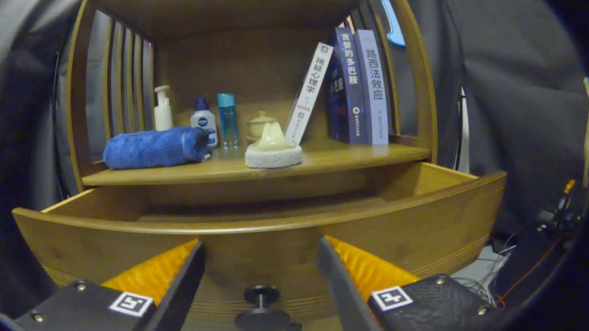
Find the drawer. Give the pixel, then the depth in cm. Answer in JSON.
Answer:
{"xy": [426, 224], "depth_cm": 17.7}

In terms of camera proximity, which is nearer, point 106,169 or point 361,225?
point 361,225

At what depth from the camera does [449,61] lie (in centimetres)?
77.6

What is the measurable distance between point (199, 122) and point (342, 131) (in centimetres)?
33.6

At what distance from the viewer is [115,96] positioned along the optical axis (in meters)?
0.363

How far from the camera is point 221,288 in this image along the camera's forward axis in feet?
0.507

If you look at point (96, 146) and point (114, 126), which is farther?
point (96, 146)

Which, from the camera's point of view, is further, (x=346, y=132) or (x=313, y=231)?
(x=346, y=132)

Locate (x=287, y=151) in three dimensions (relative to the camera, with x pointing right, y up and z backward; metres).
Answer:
(-0.009, 0.020, -0.293)

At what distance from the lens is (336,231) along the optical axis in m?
0.161

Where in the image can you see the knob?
(263, 309)

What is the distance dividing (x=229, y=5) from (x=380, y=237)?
1.845ft

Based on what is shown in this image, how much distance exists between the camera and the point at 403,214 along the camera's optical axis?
0.169 m

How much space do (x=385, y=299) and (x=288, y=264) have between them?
9.9 cm

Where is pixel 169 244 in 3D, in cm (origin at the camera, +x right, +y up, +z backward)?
(-8.9, -6.8, -14.5)

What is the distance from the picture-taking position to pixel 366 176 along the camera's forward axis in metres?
0.495

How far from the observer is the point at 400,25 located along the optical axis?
299 mm

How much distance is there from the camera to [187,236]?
0.476 ft

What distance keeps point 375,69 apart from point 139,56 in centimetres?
54.8
